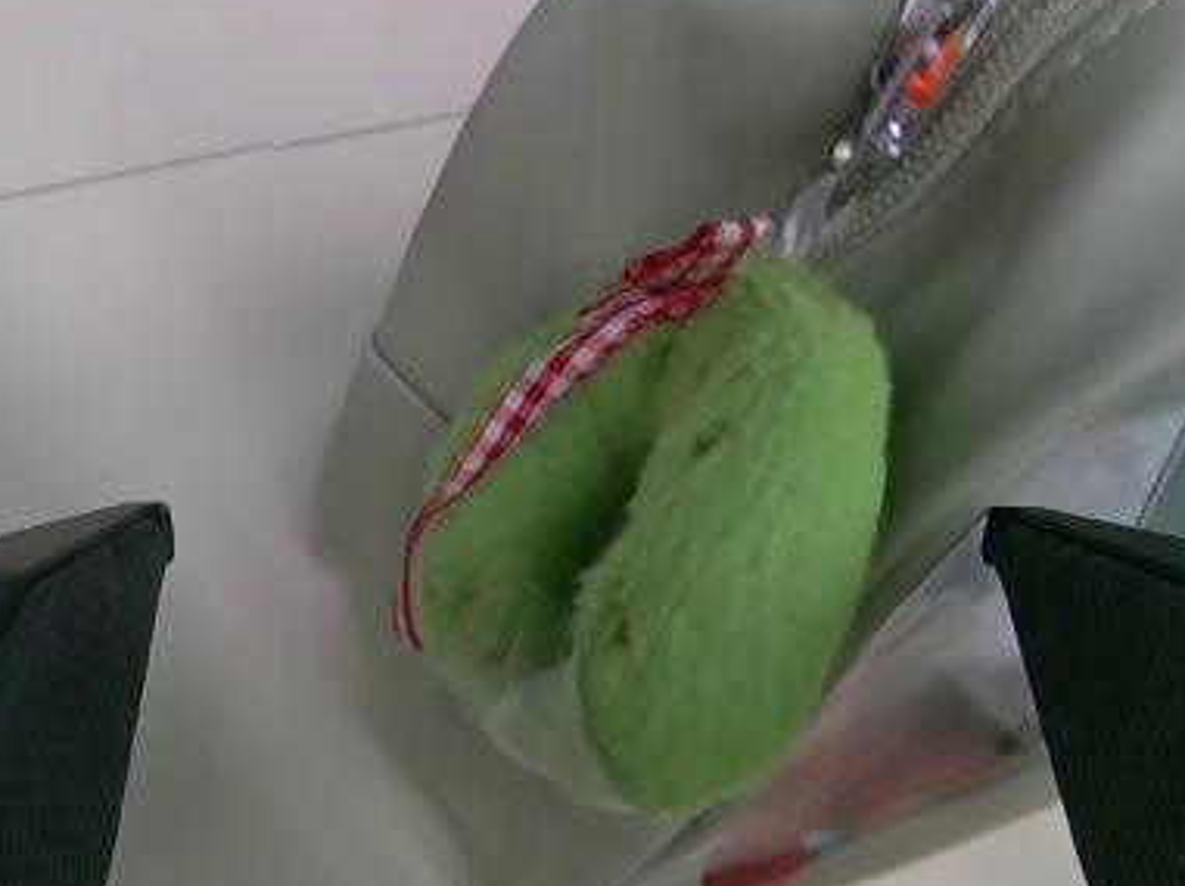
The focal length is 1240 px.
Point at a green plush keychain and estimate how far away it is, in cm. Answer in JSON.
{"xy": [642, 536], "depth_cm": 9.9}
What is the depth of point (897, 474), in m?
0.11
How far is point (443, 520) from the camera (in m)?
0.12
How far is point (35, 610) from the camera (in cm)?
7.6
